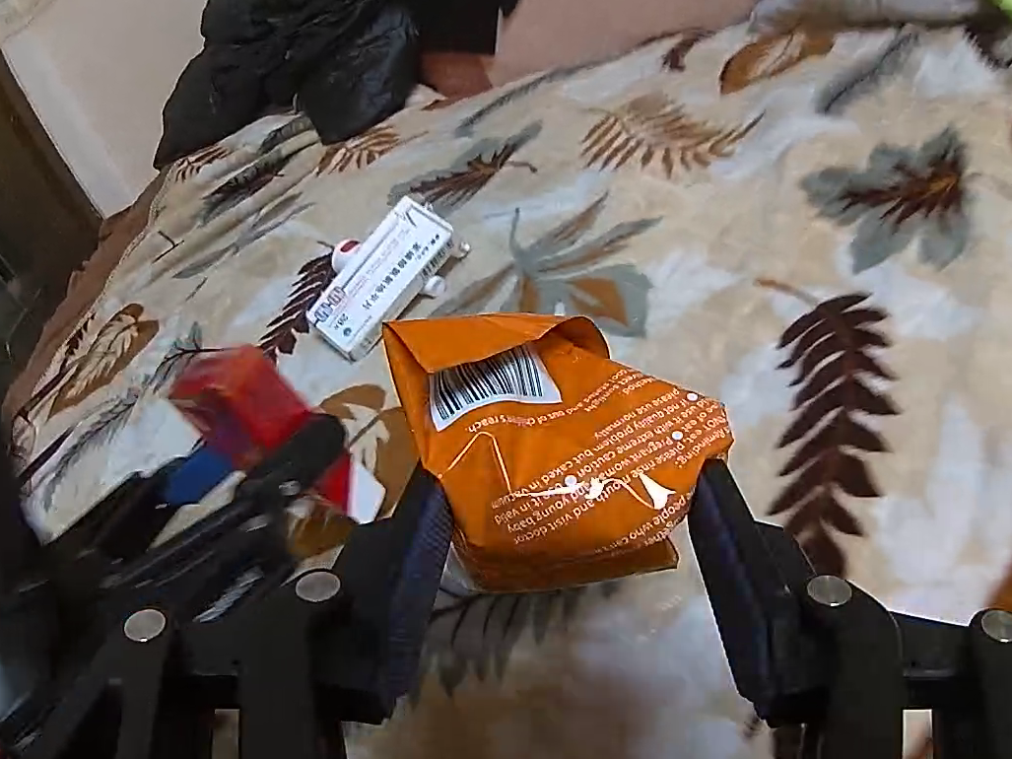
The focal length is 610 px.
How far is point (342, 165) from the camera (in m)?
0.625
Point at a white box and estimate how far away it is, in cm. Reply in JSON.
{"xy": [386, 288], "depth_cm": 38.9}
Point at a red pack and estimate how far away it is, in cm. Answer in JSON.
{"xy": [239, 408], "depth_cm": 18.9}
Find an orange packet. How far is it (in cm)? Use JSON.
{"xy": [554, 441], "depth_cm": 12.2}
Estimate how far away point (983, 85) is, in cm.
41.0
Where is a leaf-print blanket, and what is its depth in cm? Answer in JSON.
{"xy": [922, 264], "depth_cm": 29.4}
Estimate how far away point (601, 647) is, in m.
0.210
